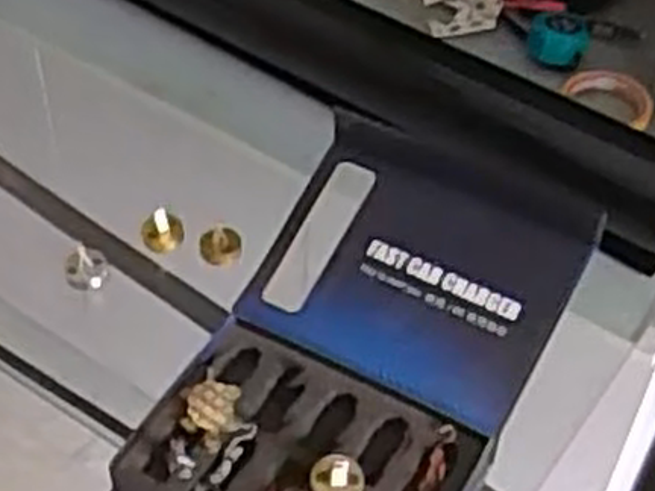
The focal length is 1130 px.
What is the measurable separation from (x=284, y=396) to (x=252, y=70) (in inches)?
18.52

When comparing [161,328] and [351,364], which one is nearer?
[351,364]

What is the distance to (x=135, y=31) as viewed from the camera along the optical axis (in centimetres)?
135.4

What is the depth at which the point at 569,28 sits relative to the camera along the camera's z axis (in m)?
1.229

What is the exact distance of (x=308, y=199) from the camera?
1003 mm

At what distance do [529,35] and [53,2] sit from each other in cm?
59.4

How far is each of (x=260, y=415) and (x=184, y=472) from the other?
8.2 cm

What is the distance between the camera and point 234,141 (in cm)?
123.5

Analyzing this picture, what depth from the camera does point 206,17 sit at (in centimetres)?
128.1

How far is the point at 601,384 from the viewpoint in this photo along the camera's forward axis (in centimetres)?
97.8

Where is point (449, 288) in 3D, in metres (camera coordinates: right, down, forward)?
(0.100, 0.036, 0.926)

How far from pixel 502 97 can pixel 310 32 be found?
231 millimetres

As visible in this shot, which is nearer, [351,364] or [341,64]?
[351,364]

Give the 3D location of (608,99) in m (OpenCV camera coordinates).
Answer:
(0.296, -0.154, 1.206)

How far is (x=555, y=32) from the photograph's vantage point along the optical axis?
1.219m

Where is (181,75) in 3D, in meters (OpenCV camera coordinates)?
(-0.167, -0.194, 1.292)

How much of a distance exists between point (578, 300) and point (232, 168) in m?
0.415

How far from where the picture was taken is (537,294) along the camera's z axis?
2.961ft

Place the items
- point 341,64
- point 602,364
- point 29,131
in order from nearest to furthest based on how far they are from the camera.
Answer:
point 602,364
point 341,64
point 29,131

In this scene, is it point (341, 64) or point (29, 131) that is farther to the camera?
point (29, 131)

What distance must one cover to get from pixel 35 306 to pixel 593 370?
1.170 meters

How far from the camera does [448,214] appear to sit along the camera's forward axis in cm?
94.9

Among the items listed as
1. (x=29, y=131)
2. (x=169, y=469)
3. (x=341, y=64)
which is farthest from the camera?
(x=29, y=131)
